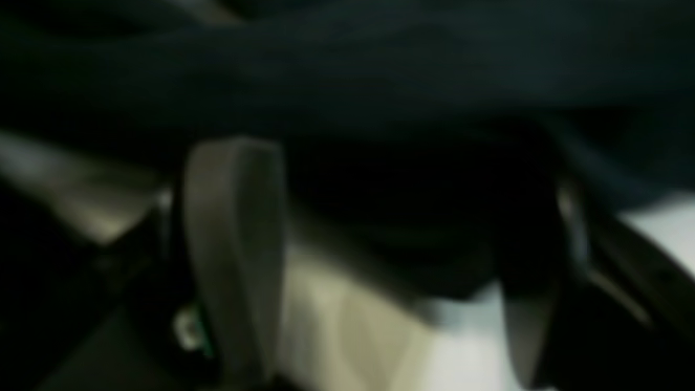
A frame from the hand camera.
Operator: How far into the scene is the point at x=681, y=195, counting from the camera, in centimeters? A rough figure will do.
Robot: 14cm
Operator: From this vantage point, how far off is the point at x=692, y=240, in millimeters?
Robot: 133mm
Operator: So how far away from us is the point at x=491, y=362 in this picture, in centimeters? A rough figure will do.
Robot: 13cm
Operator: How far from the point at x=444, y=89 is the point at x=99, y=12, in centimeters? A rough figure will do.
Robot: 9cm
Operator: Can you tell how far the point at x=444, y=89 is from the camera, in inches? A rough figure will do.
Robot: 5in
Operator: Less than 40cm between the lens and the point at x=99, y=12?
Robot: yep
